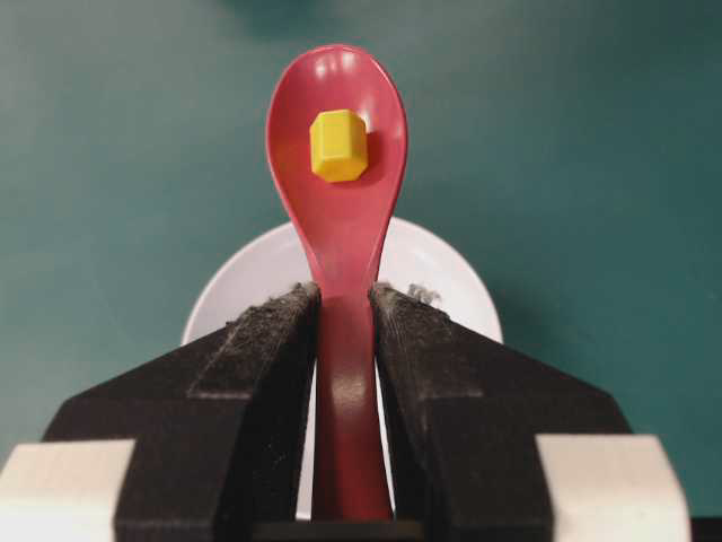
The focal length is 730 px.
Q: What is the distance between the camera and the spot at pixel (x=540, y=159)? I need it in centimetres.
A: 48.1
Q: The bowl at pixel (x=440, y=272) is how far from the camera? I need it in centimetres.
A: 38.2
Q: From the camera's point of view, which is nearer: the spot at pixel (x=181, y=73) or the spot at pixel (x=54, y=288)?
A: spot at pixel (x=54, y=288)
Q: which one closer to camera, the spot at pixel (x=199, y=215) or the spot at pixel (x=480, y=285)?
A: spot at pixel (x=480, y=285)
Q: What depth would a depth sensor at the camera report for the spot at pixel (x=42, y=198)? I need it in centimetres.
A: 51.5
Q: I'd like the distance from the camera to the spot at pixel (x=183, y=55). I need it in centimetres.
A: 57.1
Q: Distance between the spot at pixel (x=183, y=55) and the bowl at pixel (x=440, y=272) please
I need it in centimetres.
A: 31.2
